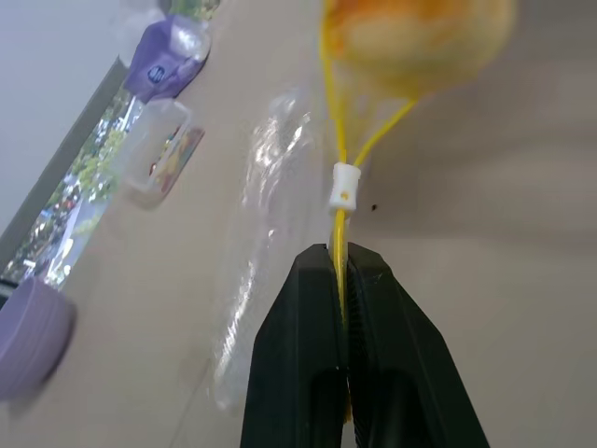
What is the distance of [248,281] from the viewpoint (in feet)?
0.674

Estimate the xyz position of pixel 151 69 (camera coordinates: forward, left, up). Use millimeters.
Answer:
(482, 197, 211)

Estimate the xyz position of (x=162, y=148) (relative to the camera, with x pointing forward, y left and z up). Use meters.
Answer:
(0.400, 0.150, 0.087)

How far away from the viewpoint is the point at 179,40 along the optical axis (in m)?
0.471

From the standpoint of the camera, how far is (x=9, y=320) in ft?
1.222

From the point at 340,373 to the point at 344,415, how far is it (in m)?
0.010

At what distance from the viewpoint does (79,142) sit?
66.3 centimetres

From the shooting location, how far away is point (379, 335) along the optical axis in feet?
0.206

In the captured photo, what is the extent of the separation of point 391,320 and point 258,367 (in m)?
0.025

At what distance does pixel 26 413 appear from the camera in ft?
1.154

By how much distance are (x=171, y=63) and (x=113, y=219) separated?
21.8 centimetres

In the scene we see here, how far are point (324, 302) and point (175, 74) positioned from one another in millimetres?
487

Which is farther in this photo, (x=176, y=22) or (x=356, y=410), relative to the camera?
(x=176, y=22)

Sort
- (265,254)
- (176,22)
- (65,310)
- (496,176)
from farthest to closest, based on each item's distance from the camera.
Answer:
(176,22) → (65,310) → (265,254) → (496,176)

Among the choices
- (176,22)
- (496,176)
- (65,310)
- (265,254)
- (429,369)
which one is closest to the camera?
(429,369)

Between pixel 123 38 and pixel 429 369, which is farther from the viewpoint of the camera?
pixel 123 38

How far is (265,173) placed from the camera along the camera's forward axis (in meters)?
0.244

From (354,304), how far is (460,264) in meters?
0.077

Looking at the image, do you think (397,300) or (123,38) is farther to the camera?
(123,38)

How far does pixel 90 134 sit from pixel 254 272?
24.40 inches

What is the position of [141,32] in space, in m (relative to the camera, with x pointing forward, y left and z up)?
(0.496, 0.217, 0.269)

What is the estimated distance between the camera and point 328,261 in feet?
0.269

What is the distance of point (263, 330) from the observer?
2.73 inches
